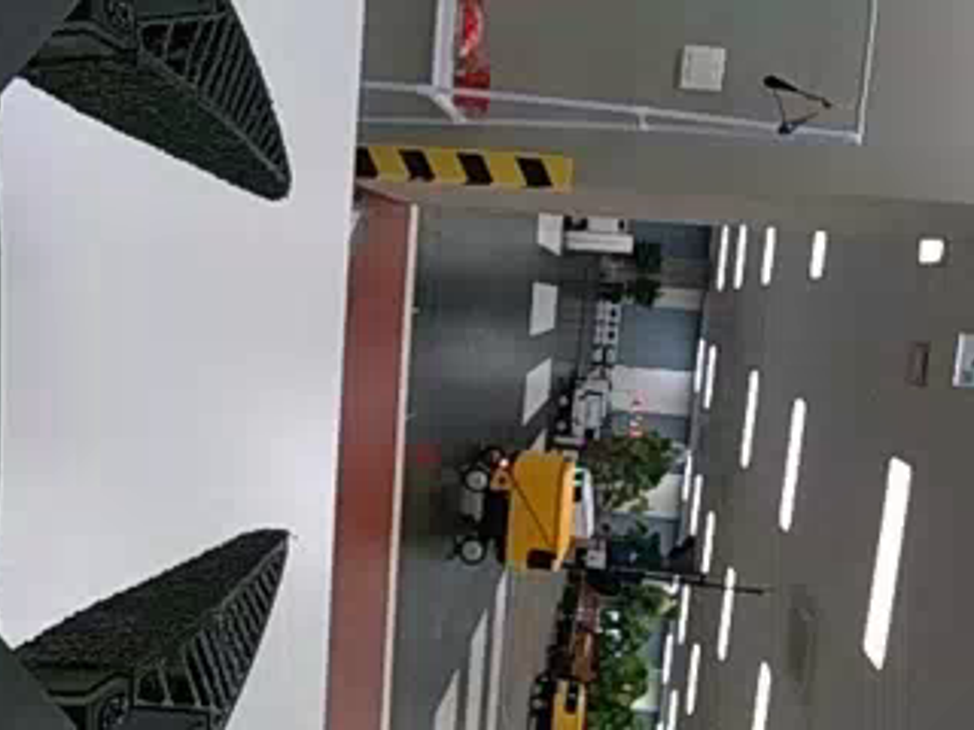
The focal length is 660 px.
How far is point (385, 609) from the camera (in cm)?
333.5
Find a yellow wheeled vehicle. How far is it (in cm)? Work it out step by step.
Position in the image: (525, 482)
Endpoints: (520, 568), (531, 450)
Apparent size = √((531 − 520)² + (568 − 450)²) = 119 px
Real size ≈ 78.3 cm
Distance from the camera = focal length × real size / apparent size = 660 × 78.3 / 119 = 434.3 cm
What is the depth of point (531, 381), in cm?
715.3
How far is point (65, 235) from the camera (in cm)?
26.1
